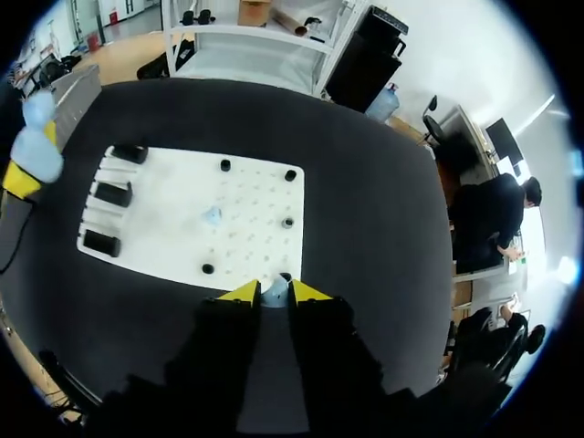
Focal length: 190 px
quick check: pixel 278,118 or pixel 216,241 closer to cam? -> pixel 216,241
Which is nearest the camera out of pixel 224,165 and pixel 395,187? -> pixel 224,165
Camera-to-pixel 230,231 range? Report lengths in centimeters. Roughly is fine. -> 21 cm
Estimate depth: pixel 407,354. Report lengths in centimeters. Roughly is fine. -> 21 cm
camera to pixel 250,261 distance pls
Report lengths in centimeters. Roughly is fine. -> 20 cm
